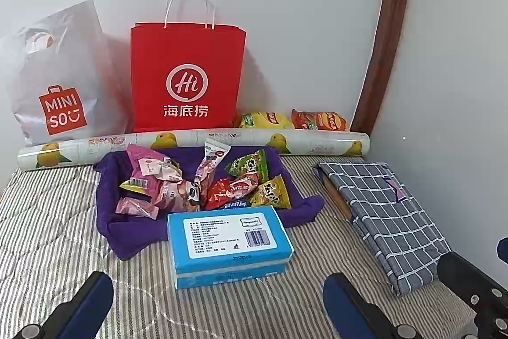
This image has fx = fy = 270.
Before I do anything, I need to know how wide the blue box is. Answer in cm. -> 9.8 centimetres or so.
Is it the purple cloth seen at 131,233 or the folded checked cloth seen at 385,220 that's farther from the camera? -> The folded checked cloth is deeper.
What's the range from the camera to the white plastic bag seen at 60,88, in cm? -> Roughly 41.7 centimetres.
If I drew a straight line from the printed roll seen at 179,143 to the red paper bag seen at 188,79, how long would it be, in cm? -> Roughly 13.3 centimetres in a straight line.
